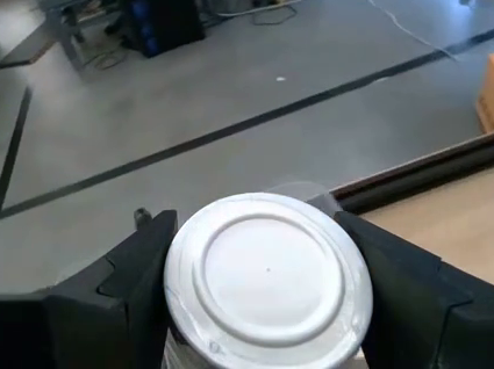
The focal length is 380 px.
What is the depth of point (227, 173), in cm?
167.1
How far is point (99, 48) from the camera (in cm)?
311.0
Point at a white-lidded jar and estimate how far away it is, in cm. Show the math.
Location: (267, 275)
Edge pixels: (164, 280), (371, 280)
Apparent span = 371 - 164 = 207 px
Actual span ≈ 4.5 cm
Depth = focal length · actual span / apparent span = 380 · 4.5 / 207 = 8.3 cm
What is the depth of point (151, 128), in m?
2.073
